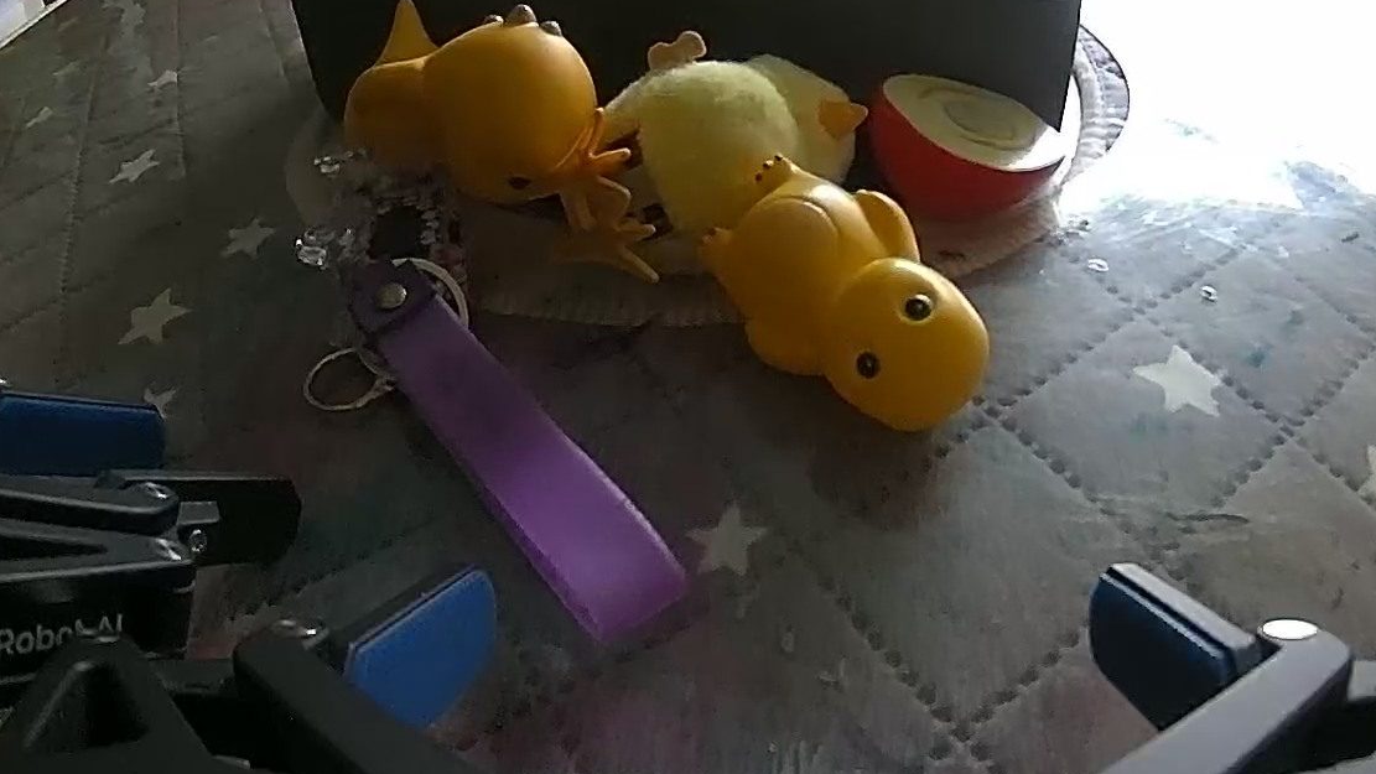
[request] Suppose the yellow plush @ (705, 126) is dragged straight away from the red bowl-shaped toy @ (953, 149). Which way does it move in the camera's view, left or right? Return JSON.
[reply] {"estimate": "left"}
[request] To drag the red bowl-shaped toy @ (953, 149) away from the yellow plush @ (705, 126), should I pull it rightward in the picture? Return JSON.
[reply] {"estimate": "yes"}
